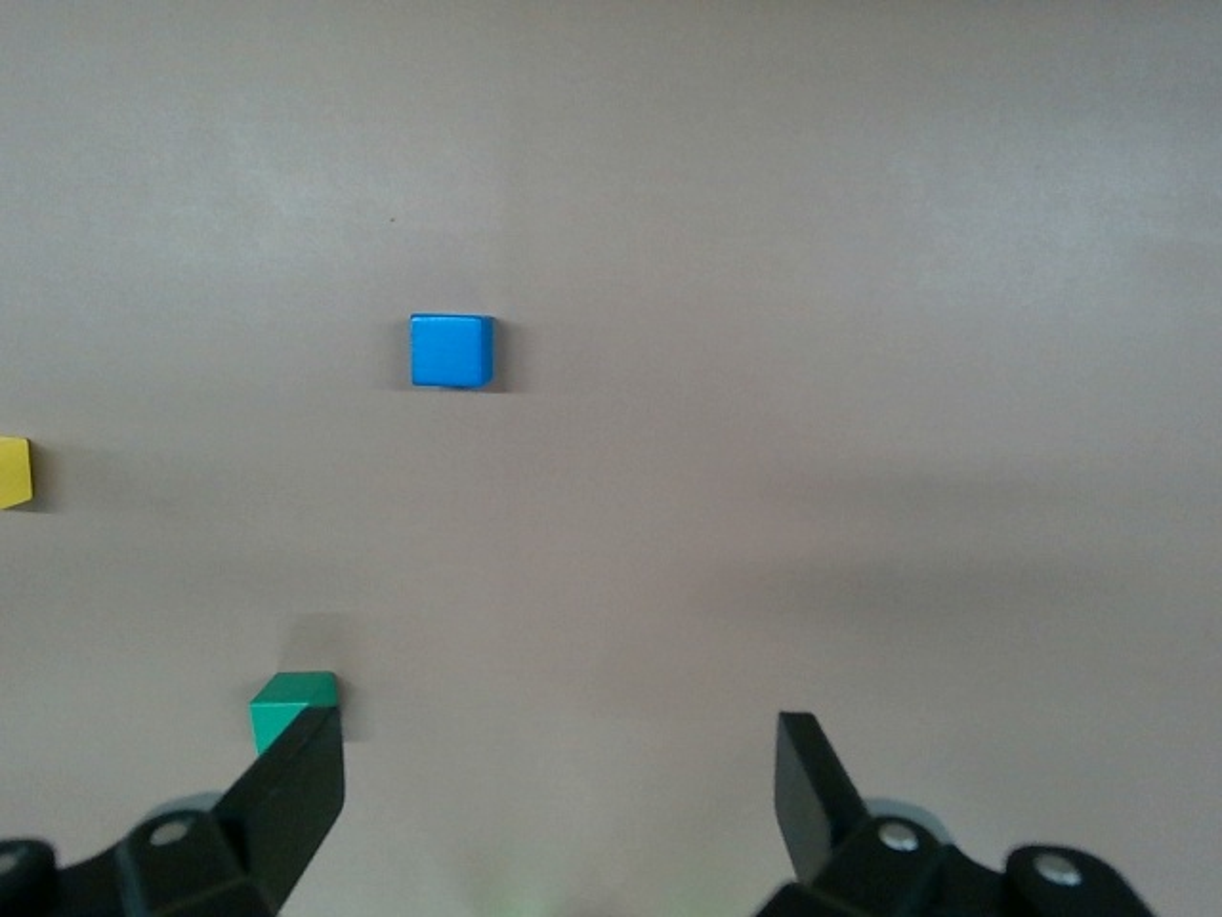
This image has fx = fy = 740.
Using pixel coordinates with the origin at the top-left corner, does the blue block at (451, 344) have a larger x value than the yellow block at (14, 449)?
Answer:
Yes
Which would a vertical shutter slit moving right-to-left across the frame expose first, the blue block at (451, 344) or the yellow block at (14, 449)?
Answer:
The blue block
